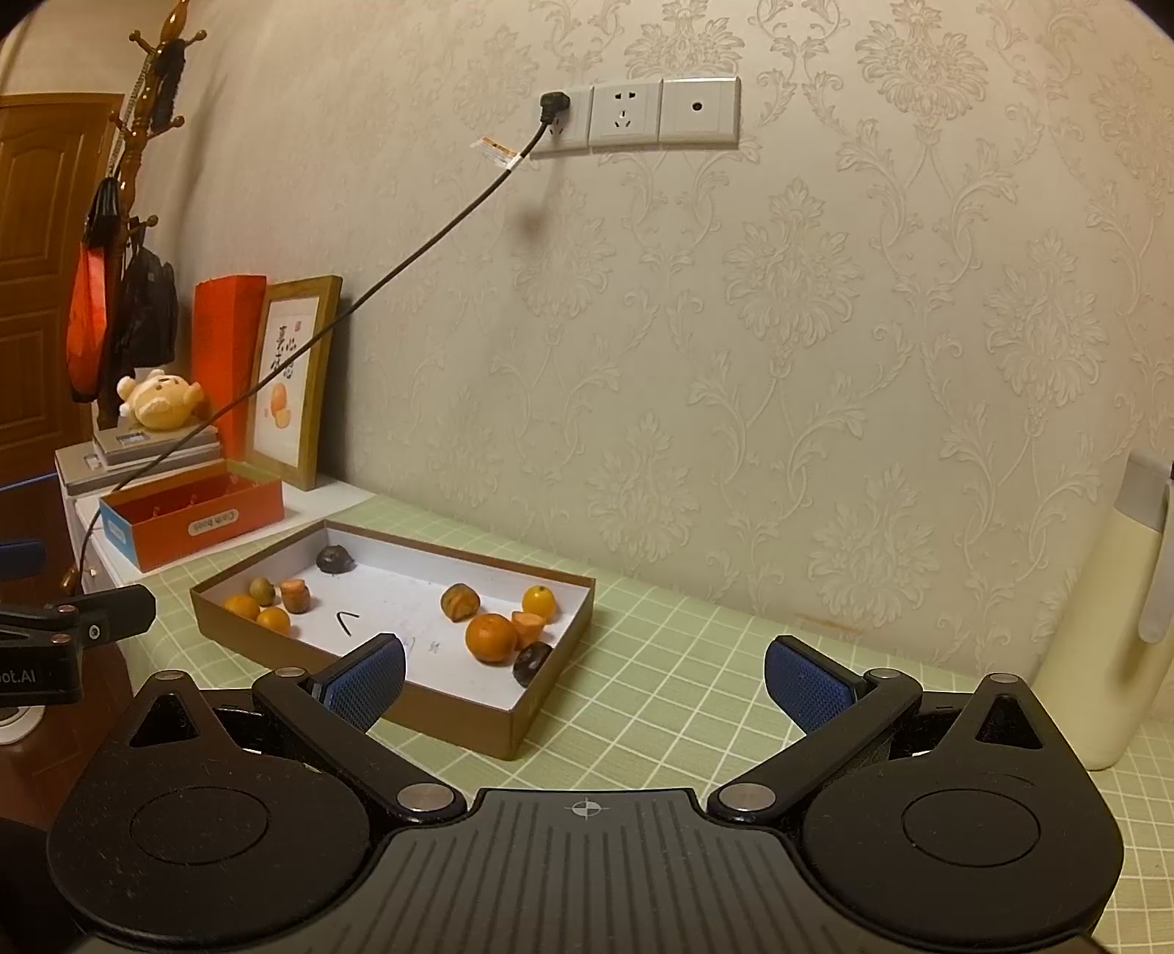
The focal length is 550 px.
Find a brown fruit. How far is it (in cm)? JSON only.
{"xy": [458, 601], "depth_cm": 49.4}
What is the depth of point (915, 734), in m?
0.077
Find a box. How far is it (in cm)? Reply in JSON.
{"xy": [470, 704], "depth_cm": 33.0}
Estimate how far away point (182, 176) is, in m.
1.116
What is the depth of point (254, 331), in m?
0.880
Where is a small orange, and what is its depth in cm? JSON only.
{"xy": [491, 637], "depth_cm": 43.3}
